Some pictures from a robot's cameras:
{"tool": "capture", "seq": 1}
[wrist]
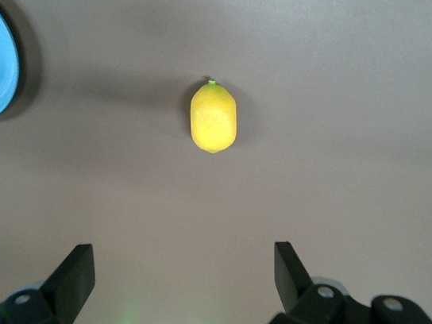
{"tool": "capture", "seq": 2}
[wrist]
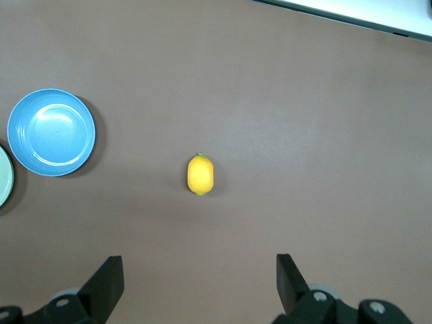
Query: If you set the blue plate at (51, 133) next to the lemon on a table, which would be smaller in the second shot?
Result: lemon
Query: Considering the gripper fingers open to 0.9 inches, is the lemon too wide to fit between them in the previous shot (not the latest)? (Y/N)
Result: Y
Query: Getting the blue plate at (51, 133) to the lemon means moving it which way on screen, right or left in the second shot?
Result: right
